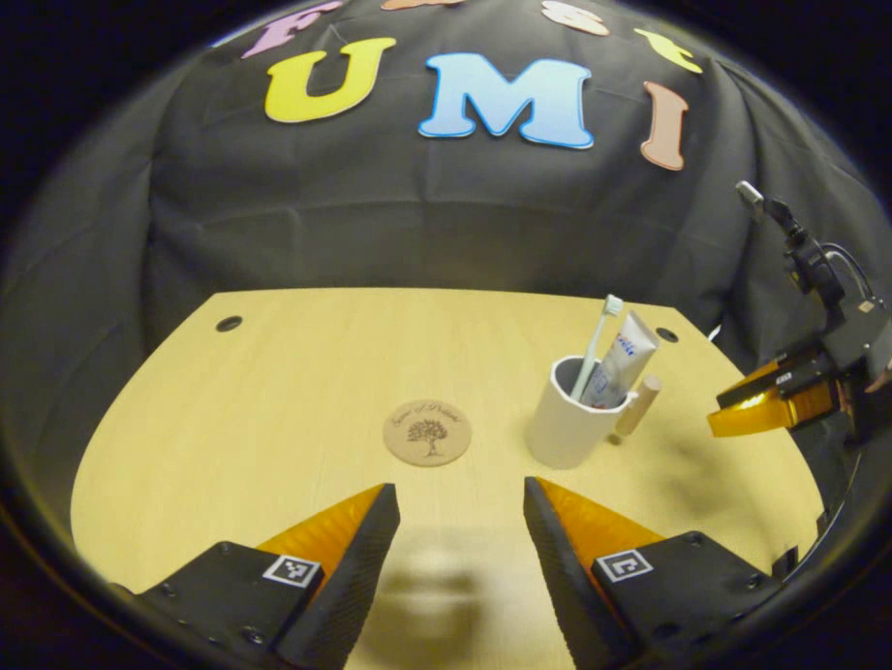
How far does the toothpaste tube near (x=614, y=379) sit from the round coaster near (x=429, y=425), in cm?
Roughly 20.4 cm.
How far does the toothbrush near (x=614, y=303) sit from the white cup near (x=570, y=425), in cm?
Roughly 12.7 cm.
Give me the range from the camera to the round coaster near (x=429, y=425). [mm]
Approximately 338 mm.
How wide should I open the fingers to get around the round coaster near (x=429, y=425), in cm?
Around 9.6 cm across.
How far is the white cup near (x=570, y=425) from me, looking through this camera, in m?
About 0.248 m from the camera.
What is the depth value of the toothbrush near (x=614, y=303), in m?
0.244 m.
